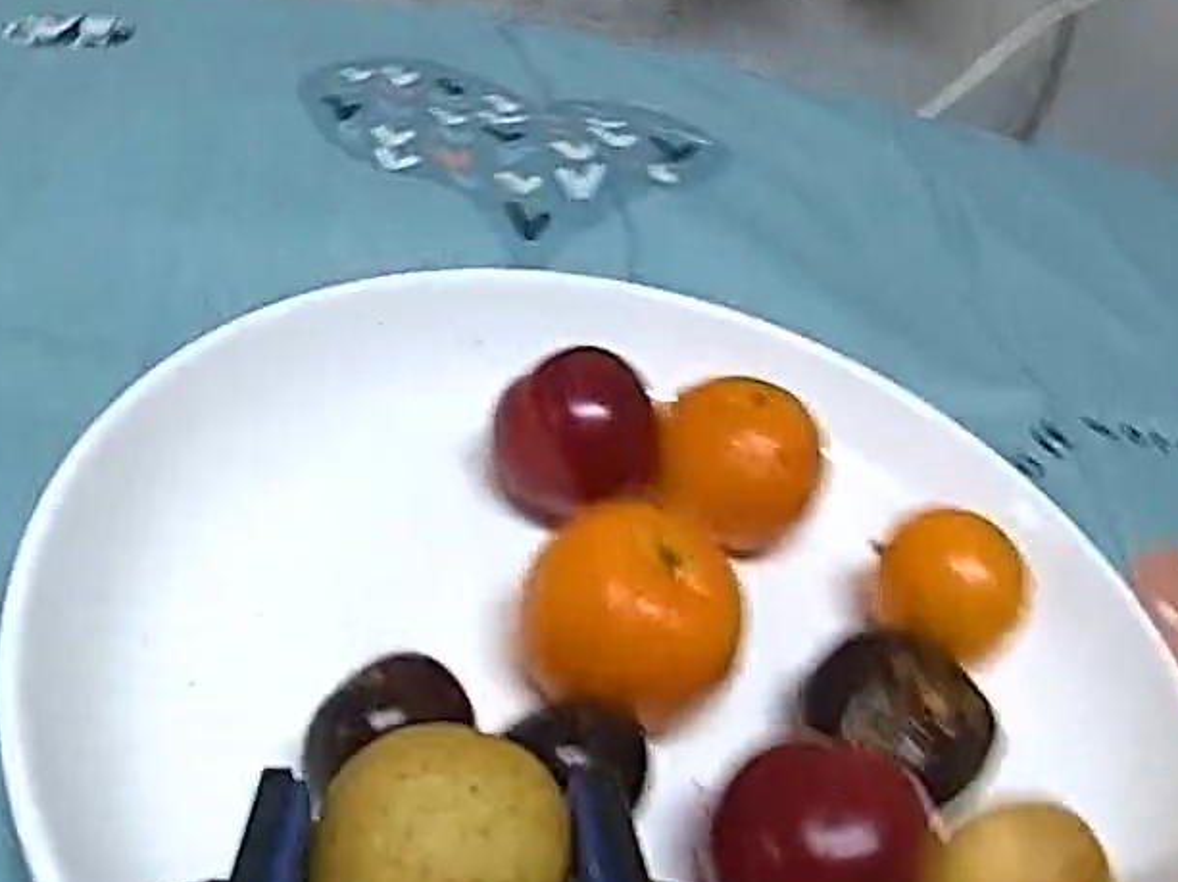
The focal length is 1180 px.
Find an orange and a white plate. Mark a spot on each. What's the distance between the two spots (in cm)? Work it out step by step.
Orange: at (629, 610), depth: about 21.2 cm
White plate: at (277, 515), depth: about 25.2 cm
Difference across the image: about 7.1 cm
Depth difference = 25.2 - 21.2 = 4.0 cm
Straight-line distance = sqrt(difference across the image^2 + depth difference^2) = sqrt(7.1^2 + 4.0^2) = 8.1 cm
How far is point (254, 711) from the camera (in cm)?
21.9
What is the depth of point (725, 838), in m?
0.188
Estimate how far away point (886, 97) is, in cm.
102.8
